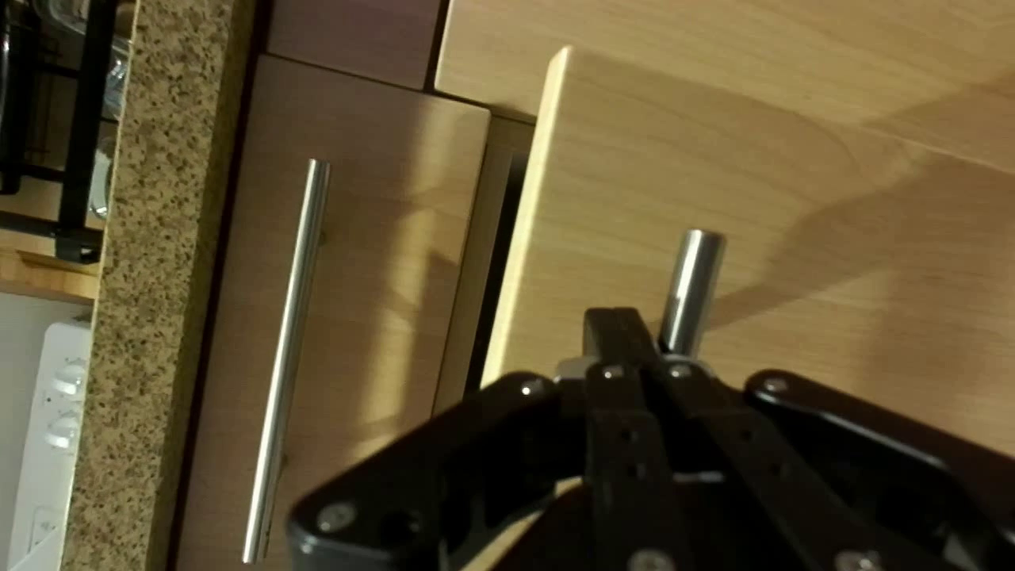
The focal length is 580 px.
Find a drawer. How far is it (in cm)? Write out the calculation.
Location: (400, 139)
Edge pixels: (213, 310), (442, 354)
Apparent size = √((442 - 213)² + (354 - 310)²) = 233 px
Real size ≈ 12.2 cm
Distance from the camera = focal length × real size / apparent size = 580 × 12.2 / 233 = 30.4 cm
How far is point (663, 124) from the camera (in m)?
0.183
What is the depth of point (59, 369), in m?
0.766
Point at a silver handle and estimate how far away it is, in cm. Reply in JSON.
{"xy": [315, 195], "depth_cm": 28.0}
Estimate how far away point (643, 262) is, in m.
0.191
